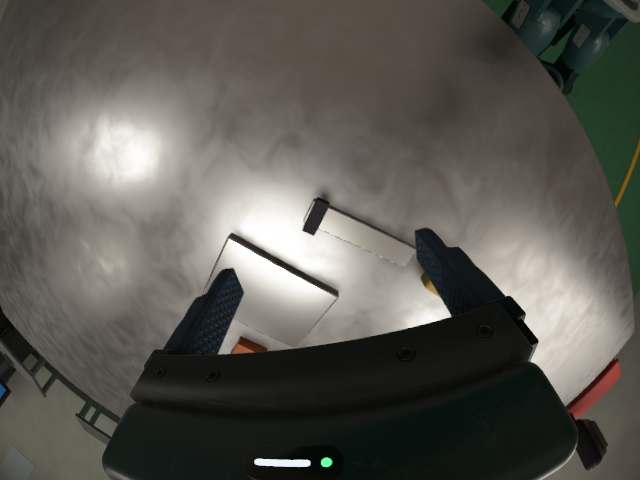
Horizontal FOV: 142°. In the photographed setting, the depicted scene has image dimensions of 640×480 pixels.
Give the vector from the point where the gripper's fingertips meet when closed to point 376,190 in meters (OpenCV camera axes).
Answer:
(0.062, -0.070, 0.133)

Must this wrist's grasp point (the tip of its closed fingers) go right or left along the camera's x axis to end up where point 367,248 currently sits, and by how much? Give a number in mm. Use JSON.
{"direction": "right", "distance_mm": 54}

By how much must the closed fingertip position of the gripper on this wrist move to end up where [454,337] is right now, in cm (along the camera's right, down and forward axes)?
(3.0, 0.9, -9.9)

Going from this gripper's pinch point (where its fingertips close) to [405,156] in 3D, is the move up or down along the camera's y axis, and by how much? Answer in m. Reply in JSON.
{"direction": "up", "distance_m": 0.108}

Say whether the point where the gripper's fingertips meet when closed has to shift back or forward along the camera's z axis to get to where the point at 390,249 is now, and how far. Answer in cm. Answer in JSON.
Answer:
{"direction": "forward", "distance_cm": 15.1}

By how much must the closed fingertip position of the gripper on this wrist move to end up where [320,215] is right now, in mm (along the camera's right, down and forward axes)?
(-2, -40, 123)

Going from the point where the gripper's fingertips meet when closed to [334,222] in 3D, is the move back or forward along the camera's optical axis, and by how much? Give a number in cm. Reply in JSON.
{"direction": "forward", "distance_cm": 13.9}

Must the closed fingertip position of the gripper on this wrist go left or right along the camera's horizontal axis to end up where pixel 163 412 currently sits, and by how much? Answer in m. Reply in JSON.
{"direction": "left", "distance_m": 0.043}

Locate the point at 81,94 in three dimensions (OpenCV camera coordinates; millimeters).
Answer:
(-356, -217, 222)

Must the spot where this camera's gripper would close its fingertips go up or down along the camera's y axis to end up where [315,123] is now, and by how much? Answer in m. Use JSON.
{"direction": "up", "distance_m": 0.138}

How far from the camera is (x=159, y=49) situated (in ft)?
0.70

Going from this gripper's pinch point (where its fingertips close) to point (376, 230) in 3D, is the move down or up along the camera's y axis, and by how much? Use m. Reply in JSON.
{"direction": "up", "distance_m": 0.025}

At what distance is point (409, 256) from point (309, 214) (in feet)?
0.44

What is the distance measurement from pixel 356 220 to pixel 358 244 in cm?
3.0

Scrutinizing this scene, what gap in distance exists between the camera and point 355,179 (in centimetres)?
28.1

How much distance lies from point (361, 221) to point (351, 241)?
27 millimetres

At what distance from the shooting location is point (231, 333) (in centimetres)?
38.0

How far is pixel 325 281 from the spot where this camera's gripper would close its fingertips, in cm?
18.7

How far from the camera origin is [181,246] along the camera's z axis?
319 millimetres

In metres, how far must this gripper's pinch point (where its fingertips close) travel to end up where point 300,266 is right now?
0.18
